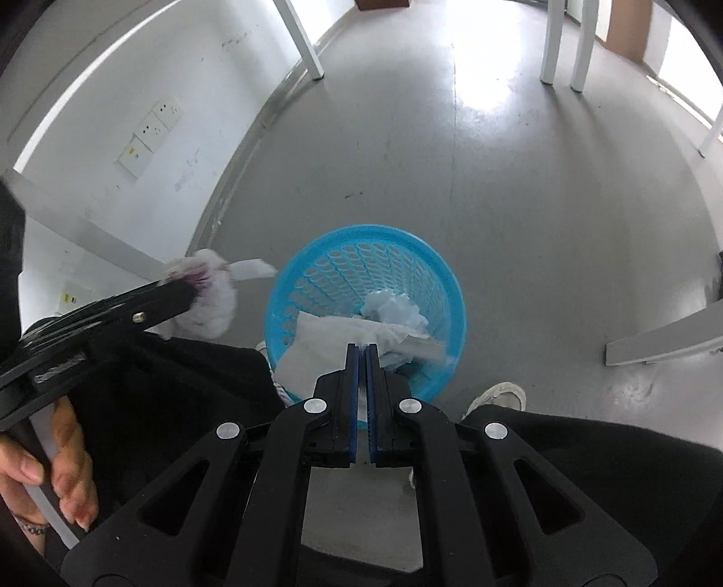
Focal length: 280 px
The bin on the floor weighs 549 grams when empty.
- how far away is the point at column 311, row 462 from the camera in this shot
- Close to 2.6 in.
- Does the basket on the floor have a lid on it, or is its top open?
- open at the top
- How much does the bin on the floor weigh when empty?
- The bin weighs 549 grams when empty.
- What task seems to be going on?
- Crumpled white waste is being picked up with grippers and put into a bin.
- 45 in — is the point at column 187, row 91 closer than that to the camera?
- yes
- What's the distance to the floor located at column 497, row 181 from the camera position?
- Roughly 24.1 in.
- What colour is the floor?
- grey
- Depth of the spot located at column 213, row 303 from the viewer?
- 5.7 in, roughly.
